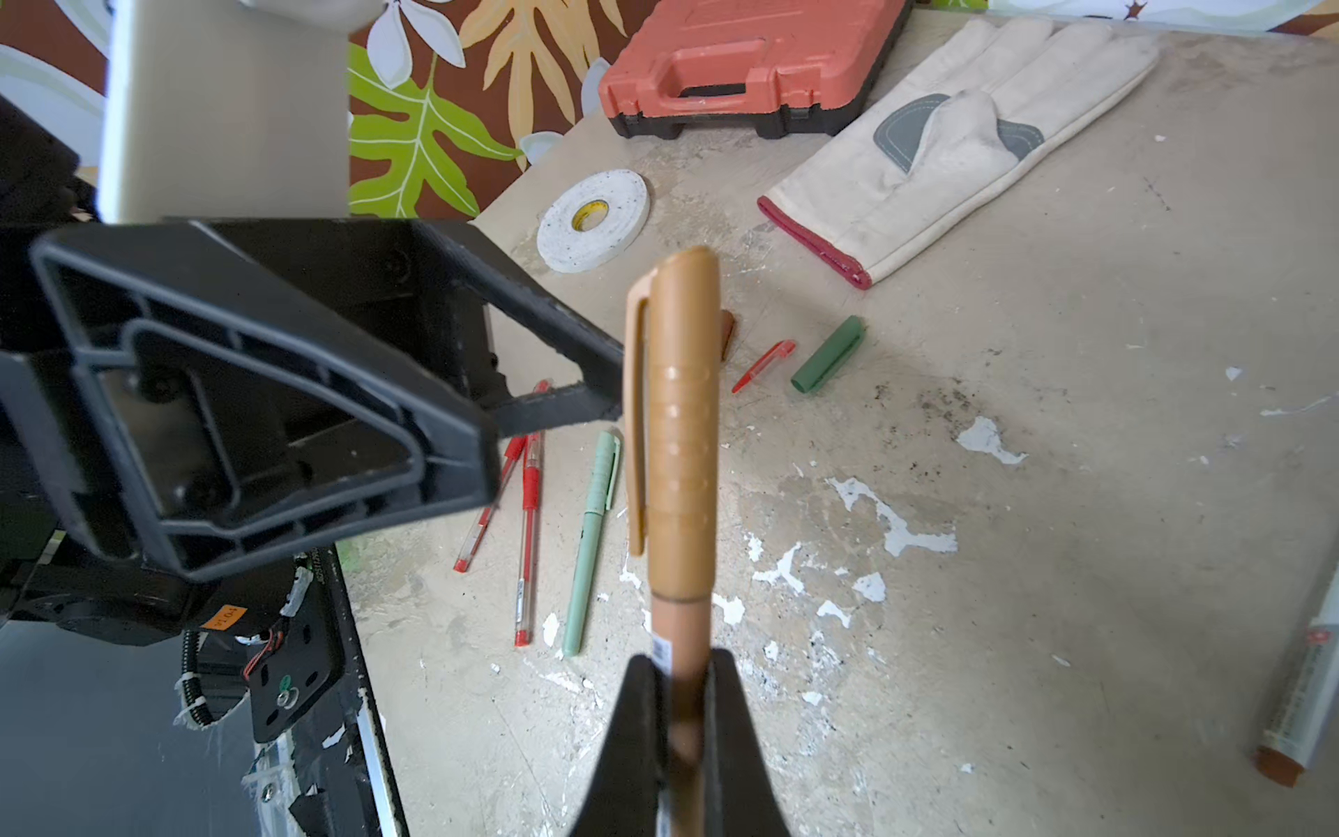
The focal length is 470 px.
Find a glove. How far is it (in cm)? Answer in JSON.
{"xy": [1011, 88], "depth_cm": 34.2}
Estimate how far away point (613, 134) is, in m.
0.537
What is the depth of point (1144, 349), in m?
0.246
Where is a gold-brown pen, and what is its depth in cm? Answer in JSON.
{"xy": [676, 294], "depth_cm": 7.9}
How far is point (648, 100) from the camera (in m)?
0.459
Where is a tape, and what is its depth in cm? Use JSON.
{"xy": [593, 222], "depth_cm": 47.0}
